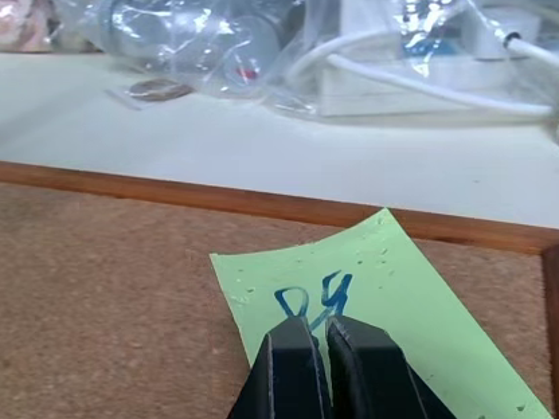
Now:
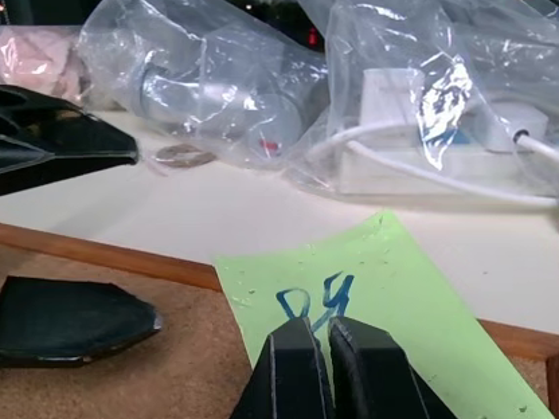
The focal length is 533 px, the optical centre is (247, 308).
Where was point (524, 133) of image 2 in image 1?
[516, 36]
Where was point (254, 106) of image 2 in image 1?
[229, 29]
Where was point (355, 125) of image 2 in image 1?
[335, 37]
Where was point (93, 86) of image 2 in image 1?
[62, 27]
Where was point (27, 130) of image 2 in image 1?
moved
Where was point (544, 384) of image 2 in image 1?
[539, 274]
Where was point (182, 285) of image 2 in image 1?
[153, 204]
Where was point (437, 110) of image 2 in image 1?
[421, 13]
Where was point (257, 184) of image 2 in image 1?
[236, 112]
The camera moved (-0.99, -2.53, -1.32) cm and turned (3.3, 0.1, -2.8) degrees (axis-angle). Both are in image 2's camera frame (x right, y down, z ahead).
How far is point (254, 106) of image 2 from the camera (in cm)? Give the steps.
In image 1: (229, 29)
Lens distortion: small
Corrected for the turn = (229, 29) rotated by (-3.3, -0.1, 2.8) degrees = (241, 66)
Shift in y = 66 - 106 = -40 px
Pixels from centre = 66 - 308 = -242 px
Depth = (focal length * move down - pixels from centre * move ahead) / shift = (533 * (-2.53) - (-242) * (-1.32)) / (-40) = (-1348.49 - 319.44) / (-40) = -1667.93 / (-40) = 41.7 cm
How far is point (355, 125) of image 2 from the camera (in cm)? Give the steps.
In image 1: (335, 37)
Lens distortion: small
Corrected for the turn = (335, 37) rotated by (-3.3, -0.1, 2.8) degrees = (344, 79)
Shift in y = 79 - 125 = -46 px
Pixels from centre = 79 - 308 = -229 px
Depth = (focal length * move down - pixels from centre * move ahead) / shift = (533 * (-2.53) - (-229) * (-1.32)) / (-46) = (-1348.49 - 302.28) / (-46) = -1650.77 / (-46) = 35.9 cm
